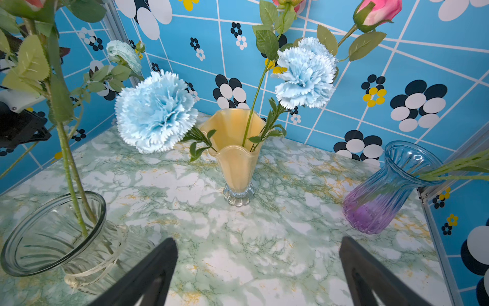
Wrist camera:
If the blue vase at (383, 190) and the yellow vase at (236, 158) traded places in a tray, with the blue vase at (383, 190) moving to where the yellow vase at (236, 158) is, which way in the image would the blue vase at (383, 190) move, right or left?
left
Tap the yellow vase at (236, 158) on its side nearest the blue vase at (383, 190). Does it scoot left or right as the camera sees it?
left
